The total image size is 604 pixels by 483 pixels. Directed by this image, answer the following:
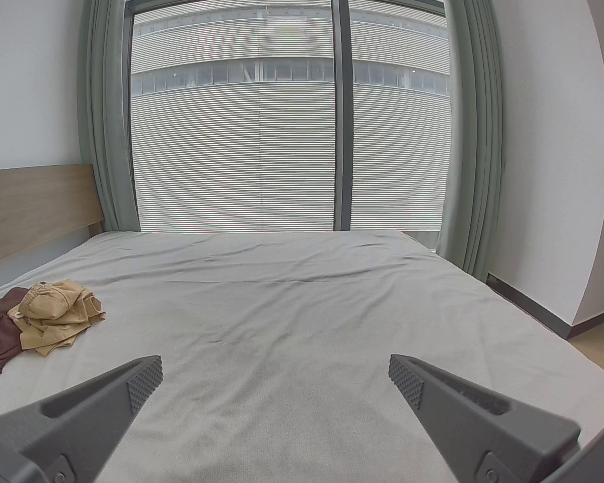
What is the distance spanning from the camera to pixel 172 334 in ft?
1.738

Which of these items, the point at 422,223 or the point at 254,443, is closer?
the point at 254,443

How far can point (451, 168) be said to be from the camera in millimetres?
1431

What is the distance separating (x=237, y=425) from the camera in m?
0.330

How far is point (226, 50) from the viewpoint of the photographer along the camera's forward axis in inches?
50.07

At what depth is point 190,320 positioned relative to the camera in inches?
23.23

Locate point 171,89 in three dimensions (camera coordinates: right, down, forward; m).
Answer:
(-0.833, -0.998, 1.294)

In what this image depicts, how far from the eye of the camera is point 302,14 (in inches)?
49.64

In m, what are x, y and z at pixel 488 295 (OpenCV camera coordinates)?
(0.645, 0.185, 0.732)

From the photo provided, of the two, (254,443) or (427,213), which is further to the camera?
(427,213)

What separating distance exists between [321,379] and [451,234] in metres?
1.469

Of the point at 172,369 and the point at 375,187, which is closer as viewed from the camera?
the point at 172,369

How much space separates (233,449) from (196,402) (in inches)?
4.61

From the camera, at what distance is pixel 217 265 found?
946 millimetres

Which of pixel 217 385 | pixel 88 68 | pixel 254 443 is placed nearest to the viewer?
pixel 254 443

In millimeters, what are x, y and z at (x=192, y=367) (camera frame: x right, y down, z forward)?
(-220, 262, 439)

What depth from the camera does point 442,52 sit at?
51.26 inches

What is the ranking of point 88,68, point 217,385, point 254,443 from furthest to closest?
point 88,68 → point 217,385 → point 254,443

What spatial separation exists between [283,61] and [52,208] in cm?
162.6

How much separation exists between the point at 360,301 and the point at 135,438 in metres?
0.639

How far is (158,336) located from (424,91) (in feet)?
6.165

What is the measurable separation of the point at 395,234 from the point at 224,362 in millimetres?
1284

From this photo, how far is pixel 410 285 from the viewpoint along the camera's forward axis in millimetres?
823
